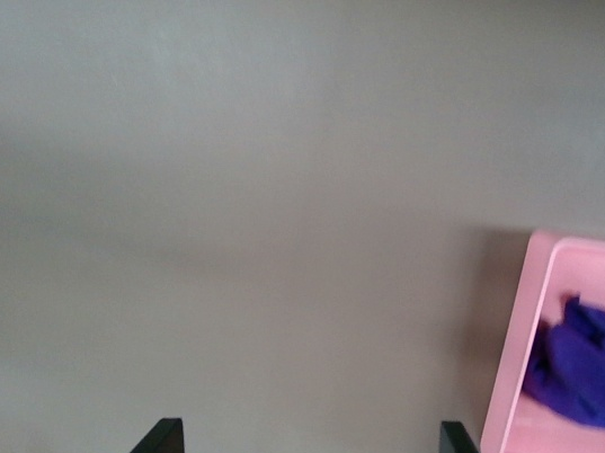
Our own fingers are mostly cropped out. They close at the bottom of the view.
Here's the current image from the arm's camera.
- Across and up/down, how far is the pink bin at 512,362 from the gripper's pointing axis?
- Aligning the claw with the pink bin at 512,362 in the gripper's frame takes 0.203 m right and 0.080 m down.
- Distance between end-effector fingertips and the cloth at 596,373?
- Straight-line range from the fingertips to the cloth at 596,373: 0.429 m.
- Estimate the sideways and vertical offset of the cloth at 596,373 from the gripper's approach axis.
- The in-plane displacement from the gripper axis to the cloth at 596,373 amounts to 0.291 m right and 0.088 m down.
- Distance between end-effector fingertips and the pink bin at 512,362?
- Straight-line range from the fingertips to the pink bin at 512,362: 0.387 m.
